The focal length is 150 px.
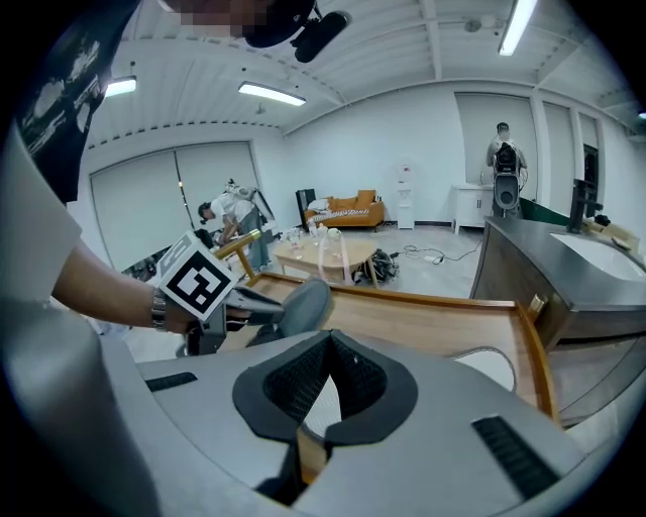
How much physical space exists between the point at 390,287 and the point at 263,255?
1780mm

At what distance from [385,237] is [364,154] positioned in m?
1.750

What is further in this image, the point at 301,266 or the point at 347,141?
the point at 347,141

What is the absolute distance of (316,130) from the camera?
2897mm

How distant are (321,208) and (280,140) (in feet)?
7.224

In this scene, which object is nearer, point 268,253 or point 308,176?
point 268,253

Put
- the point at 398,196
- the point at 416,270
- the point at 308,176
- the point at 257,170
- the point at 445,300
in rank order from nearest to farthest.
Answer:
the point at 445,300 < the point at 416,270 < the point at 398,196 < the point at 257,170 < the point at 308,176

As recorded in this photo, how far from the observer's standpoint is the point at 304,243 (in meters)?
1.371

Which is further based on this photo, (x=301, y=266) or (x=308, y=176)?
(x=308, y=176)

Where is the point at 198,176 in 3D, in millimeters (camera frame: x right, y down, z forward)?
(-2606, -1575, 2197)

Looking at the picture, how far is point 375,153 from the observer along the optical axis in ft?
8.362

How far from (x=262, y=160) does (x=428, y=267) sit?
3913 millimetres

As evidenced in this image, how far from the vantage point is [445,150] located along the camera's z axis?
6.179 feet

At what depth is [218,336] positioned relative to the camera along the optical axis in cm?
14.7

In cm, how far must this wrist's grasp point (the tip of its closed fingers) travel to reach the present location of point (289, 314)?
17.1

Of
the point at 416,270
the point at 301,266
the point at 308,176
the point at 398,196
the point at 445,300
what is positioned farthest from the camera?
the point at 308,176

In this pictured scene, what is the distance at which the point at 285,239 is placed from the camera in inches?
48.63

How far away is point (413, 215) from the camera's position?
247.0 centimetres

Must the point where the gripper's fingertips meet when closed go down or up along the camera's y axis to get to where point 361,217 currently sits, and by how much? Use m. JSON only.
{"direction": "up", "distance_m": 0.771}

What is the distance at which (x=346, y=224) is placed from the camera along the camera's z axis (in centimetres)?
295.4

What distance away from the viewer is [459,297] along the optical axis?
98.7 centimetres

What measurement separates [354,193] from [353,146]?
3.194 ft

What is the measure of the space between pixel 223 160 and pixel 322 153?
7.175 feet

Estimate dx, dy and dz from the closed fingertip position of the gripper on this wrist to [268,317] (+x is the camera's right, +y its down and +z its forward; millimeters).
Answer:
(-94, 43, 117)

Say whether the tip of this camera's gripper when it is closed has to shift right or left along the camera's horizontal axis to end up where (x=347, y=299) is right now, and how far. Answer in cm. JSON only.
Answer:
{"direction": "right", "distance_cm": 3.8}

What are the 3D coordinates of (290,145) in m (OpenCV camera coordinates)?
(-1.108, -2.926, 3.424)

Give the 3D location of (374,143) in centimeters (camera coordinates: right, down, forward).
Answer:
(81.0, -215.6, 246.4)
